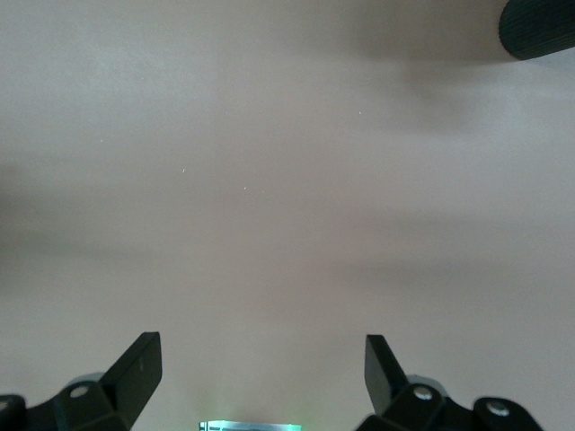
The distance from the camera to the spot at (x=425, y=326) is 617 mm.
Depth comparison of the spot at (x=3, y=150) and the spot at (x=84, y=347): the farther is the spot at (x=84, y=347).
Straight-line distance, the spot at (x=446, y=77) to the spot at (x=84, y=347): 753 mm.
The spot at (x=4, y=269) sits 578 mm from the camera.
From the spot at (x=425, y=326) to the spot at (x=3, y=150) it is 750 mm.
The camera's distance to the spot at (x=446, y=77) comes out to 514 mm.
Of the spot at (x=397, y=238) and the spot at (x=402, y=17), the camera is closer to the spot at (x=402, y=17).
